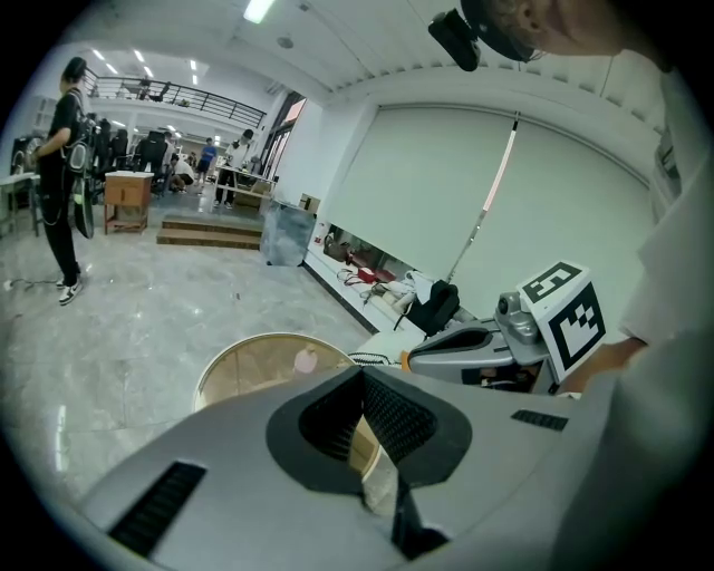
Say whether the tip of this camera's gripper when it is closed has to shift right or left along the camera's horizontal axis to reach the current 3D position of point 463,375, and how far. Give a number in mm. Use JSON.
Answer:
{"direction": "right", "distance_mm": 90}

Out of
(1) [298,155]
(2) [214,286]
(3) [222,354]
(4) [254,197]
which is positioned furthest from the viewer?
(4) [254,197]

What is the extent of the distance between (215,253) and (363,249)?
1.860 m

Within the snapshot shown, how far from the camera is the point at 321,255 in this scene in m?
2.150

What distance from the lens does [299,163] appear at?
2.473m

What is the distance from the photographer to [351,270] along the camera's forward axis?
1.914 m

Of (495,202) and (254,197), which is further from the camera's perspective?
(254,197)

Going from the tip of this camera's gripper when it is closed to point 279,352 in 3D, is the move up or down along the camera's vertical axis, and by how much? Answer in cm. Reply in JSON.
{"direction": "down", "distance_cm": 23.7}

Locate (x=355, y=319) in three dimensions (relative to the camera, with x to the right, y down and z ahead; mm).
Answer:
(-36, 381, 1789)

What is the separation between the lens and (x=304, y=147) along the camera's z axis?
2.416 meters

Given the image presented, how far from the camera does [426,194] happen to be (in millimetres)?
1462

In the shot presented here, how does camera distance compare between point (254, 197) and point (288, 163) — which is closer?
point (288, 163)

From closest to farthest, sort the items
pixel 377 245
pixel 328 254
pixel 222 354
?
1. pixel 222 354
2. pixel 377 245
3. pixel 328 254

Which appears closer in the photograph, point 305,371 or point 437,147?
point 305,371

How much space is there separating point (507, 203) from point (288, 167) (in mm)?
3417

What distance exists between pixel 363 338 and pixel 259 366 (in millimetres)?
1085

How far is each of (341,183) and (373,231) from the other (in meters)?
0.901

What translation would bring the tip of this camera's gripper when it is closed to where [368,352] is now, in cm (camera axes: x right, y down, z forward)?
(6.0, 41.5, 98.7)

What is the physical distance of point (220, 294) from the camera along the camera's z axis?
1.219 m

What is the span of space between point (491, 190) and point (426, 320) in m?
1.245

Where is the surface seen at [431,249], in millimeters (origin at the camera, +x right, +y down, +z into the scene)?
(679, -329, 1489)

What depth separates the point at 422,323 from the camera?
1287 millimetres

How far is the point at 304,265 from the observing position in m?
2.403

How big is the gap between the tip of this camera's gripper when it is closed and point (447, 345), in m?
0.119

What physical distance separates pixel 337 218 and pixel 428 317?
169.3cm

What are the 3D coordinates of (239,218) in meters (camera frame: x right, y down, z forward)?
(-2.035, -1.134, 2.416)

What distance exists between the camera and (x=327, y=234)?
2134mm
